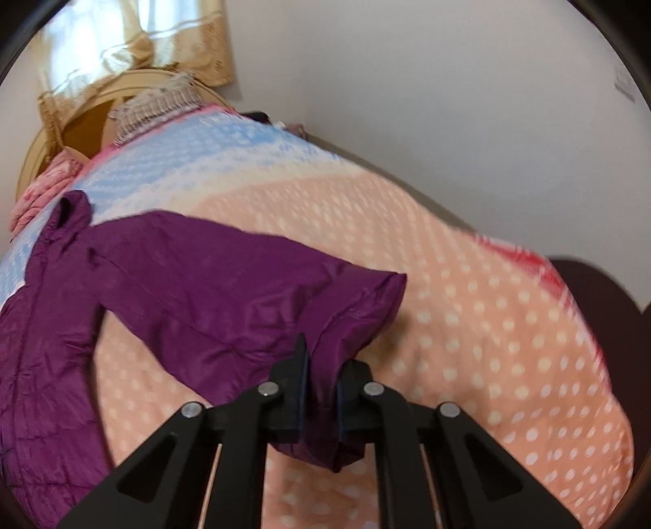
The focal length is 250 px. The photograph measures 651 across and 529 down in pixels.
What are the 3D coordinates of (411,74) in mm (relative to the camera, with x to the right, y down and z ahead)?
(433, -932, 799)

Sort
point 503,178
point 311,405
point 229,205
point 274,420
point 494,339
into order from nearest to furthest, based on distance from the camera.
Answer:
point 274,420, point 311,405, point 494,339, point 229,205, point 503,178

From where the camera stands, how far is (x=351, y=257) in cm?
24.4

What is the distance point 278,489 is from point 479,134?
118.1 centimetres

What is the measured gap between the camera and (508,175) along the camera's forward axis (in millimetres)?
733

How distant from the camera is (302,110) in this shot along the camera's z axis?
1.670 meters

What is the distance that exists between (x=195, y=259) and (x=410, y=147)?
1.243 m

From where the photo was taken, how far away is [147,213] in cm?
31.2

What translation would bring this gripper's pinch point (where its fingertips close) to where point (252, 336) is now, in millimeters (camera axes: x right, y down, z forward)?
(-45, 3, 32)

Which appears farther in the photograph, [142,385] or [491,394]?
[142,385]

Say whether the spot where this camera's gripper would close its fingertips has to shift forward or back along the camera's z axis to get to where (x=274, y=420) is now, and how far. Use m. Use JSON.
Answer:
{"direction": "back", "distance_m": 0.065}

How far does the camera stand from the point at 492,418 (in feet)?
0.401

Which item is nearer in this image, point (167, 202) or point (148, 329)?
point (148, 329)

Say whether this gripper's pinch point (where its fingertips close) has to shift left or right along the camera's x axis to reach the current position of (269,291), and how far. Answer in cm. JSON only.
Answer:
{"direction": "left", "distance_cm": 3.6}

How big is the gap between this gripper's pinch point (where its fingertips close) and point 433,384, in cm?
8.8

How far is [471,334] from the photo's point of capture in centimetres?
16.9

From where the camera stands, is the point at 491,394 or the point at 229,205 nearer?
the point at 491,394

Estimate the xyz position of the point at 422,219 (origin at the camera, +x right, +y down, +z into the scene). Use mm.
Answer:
(128, -72, 282)

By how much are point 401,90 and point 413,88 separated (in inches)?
3.29

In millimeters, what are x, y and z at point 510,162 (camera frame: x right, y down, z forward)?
(767, -462, 693)

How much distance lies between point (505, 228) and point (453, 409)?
1.173m

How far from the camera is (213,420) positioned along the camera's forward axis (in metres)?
0.063

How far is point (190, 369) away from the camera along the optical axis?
15.5 cm

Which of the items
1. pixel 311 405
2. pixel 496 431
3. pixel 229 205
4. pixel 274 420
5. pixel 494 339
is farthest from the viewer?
pixel 229 205

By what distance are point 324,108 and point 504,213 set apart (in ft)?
4.342

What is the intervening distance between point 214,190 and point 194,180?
0.278ft

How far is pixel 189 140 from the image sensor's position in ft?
2.022
